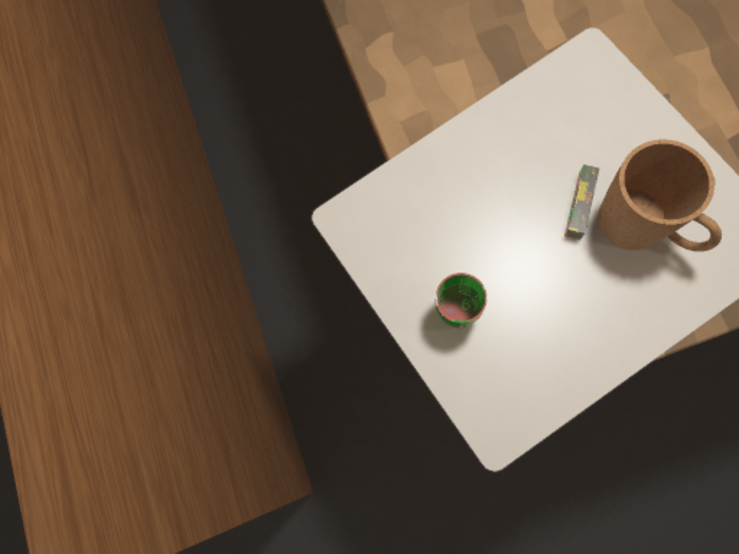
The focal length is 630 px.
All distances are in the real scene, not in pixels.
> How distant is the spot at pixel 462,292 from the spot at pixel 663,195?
around 23.8 cm
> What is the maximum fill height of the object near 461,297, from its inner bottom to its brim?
around 5.9 cm
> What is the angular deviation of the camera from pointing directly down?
around 15 degrees
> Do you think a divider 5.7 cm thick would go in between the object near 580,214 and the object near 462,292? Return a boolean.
true
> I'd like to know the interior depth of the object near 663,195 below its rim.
around 9.9 cm
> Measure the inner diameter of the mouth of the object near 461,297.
around 4.7 cm
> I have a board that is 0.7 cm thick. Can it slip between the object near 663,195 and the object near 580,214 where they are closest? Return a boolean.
true
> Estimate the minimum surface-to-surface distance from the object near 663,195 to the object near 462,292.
around 15.0 cm
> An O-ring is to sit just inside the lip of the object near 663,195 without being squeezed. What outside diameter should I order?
around 7.7 cm
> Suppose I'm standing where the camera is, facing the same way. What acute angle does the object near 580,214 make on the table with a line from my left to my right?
around 74 degrees
